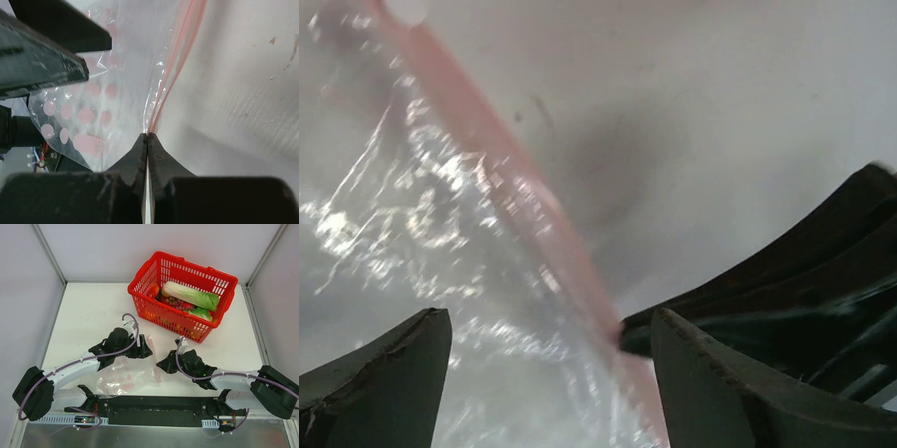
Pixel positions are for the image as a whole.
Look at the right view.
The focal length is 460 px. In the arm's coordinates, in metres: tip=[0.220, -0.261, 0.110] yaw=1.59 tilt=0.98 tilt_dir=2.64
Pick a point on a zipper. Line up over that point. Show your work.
Zipper: at (522, 171)
Where the gripper would land: (431, 290)
Gap right in the picture ≈ 0.048 m
Gap up in the picture ≈ 0.060 m
Picture right, in the arm's axes = (cos(yaw), sin(yaw)) = (cos(1.59), sin(1.59)) = (-0.019, 1.000)
Picture up, in the arm's axes = (-sin(yaw), cos(yaw)) = (-1.000, -0.019)
Move = gap right * picture right + gap up * picture up = 0.048 * (-0.019, 1.000) + 0.060 * (-1.000, -0.019) = (-0.061, 0.047) m
Target = tip + move = (0.220, -0.261) + (-0.061, 0.047) = (0.159, -0.214) m
Distance to move = sqrt((-0.061)^2 + 0.047^2) = 0.077 m
Lined up to begin with (within 0.02 m)? 0.077 >= 0.02, so no
